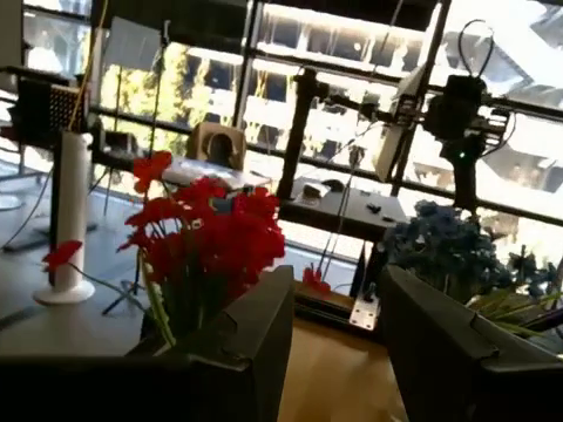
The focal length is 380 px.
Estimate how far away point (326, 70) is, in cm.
355.4
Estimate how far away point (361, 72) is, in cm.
351.8
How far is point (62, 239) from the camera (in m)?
2.133
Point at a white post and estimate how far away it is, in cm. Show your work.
Position in the image: (72, 201)
Edges: (62, 303), (88, 150)
Size in pixels = sqrt((88 - 62)^2 + (303 - 150)^2) = 155 px
Actual size ≈ 90.5 cm
Distance from the camera = focal length * actual size / size in pixels = 380 * 90.5 / 155 = 221.9 cm
